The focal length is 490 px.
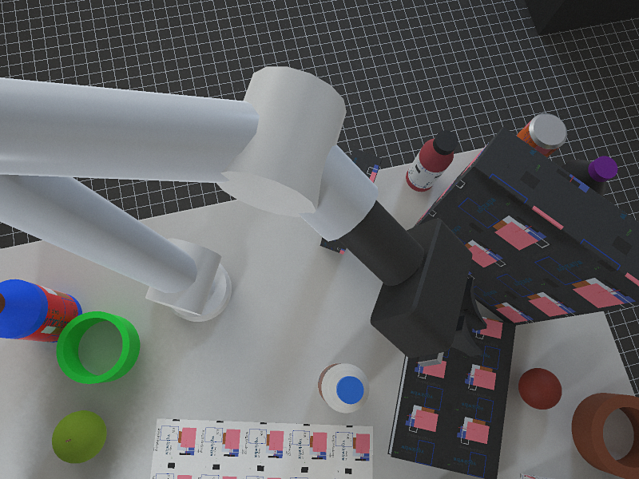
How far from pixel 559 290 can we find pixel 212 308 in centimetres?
43.4

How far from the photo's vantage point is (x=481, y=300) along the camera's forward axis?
2.383 ft

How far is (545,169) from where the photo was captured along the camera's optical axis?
46.1 cm

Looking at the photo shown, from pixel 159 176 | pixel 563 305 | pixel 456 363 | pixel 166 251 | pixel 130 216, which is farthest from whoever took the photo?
pixel 456 363

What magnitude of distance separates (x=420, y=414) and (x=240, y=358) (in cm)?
26.0

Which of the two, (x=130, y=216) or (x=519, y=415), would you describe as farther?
(x=519, y=415)

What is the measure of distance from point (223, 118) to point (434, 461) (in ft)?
1.831

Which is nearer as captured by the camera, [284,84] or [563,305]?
[284,84]

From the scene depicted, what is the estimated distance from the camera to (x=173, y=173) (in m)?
0.304

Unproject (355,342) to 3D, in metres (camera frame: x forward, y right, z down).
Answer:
(0.715, 0.053, 0.148)

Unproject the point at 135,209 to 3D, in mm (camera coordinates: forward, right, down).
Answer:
(1548, -577, -94)

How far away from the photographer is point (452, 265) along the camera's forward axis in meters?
0.386

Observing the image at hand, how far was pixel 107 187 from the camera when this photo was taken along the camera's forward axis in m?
1.560

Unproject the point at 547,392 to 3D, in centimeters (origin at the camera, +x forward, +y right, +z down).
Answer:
(65.9, 30.4, 20.4)

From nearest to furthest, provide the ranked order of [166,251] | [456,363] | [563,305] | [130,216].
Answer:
[130,216] → [166,251] → [563,305] → [456,363]

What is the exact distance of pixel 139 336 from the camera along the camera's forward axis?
27.50 inches

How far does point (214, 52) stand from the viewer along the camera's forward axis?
1698 mm

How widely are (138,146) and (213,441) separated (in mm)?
508

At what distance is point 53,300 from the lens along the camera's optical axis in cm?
61.9

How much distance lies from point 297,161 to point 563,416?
0.620m

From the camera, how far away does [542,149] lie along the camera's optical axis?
668 millimetres

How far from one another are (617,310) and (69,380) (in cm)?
155.9

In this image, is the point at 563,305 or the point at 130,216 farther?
the point at 563,305
